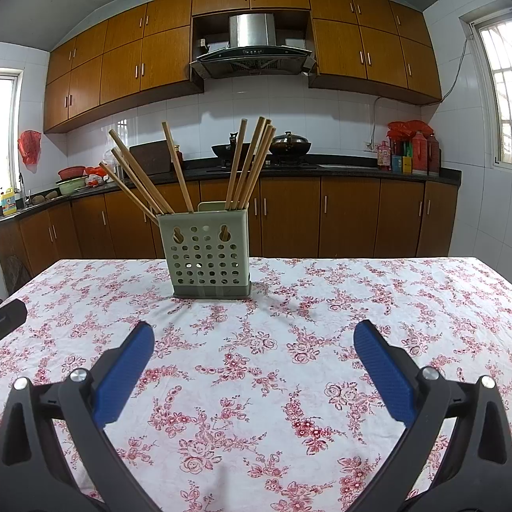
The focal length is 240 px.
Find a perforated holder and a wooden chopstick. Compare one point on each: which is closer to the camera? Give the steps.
Perforated holder: at (206, 244), depth: about 34.6 cm
Wooden chopstick: at (232, 184), depth: about 29.7 cm
Depths: 29.7 < 34.6
Closer to the camera: wooden chopstick
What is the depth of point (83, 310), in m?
0.34
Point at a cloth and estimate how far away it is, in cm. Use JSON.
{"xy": [254, 402], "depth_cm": 20.5}
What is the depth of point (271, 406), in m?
0.20
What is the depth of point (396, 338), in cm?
26.6
